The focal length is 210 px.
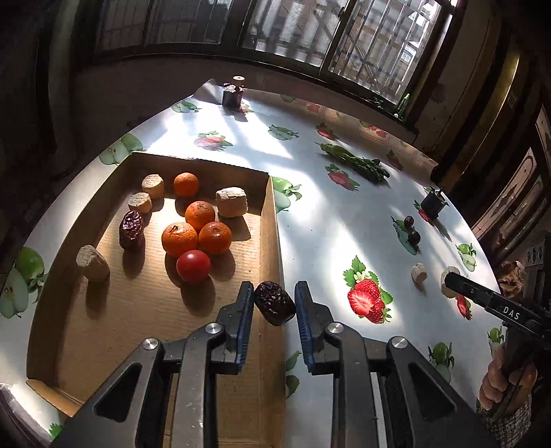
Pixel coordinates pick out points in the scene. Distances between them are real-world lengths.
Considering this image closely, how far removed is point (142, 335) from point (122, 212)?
15.1 cm

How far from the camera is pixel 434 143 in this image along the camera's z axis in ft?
3.754

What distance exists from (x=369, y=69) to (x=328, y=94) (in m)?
0.389

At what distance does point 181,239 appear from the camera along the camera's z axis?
179mm

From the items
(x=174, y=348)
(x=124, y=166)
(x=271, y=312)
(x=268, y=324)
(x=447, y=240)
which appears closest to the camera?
(x=174, y=348)

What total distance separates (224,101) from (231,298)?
0.564 meters

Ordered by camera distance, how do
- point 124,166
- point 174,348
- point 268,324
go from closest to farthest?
point 174,348 → point 268,324 → point 124,166

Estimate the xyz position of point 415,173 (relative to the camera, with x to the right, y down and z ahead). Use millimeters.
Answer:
(520, -214, 632)

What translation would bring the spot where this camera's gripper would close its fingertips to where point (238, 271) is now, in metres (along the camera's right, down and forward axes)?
(-0.035, 0.005, 0.077)

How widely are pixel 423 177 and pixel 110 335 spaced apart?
0.914 metres

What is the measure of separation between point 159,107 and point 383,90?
1.521 metres

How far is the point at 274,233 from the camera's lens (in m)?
0.207

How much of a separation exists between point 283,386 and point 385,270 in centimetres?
22.4

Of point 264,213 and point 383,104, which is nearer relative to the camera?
point 264,213

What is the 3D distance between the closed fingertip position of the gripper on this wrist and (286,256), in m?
0.111

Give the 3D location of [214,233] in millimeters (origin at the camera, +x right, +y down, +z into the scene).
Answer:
(-57, 1, 196)

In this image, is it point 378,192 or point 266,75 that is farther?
point 266,75

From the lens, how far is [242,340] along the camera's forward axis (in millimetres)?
76

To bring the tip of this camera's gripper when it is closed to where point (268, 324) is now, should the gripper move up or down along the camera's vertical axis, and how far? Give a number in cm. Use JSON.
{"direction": "down", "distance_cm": 4.2}

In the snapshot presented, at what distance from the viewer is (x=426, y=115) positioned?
1.024m

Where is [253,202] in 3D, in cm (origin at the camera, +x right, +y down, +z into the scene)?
(-2.8, -4.0, 28.1)

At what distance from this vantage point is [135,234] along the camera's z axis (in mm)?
172

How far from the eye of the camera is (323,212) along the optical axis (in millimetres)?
311

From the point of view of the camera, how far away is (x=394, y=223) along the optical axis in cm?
36.0

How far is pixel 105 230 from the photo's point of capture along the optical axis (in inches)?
7.28

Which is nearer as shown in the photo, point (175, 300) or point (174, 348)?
point (174, 348)

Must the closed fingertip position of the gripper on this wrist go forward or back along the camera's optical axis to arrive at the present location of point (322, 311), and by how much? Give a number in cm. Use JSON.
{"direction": "back", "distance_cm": 3.7}
